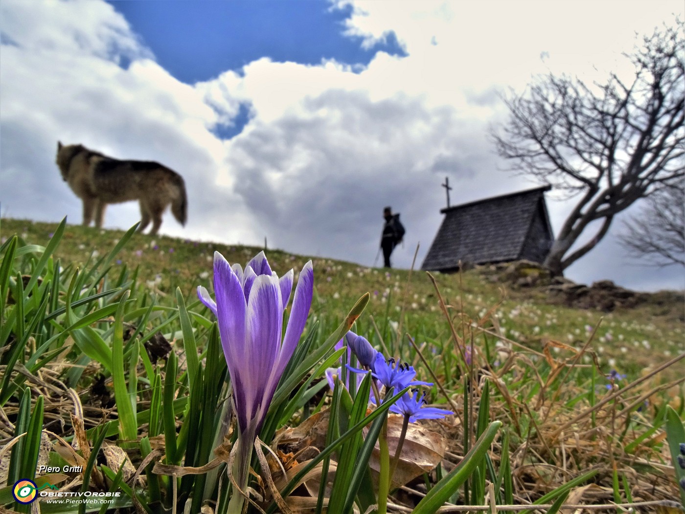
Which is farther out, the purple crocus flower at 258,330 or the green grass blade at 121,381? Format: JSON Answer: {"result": "green grass blade"}
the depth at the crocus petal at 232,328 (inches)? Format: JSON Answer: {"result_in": 4.9}
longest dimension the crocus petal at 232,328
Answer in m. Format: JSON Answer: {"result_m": 0.040}
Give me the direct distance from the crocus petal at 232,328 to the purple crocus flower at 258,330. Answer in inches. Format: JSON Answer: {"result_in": 0.2}
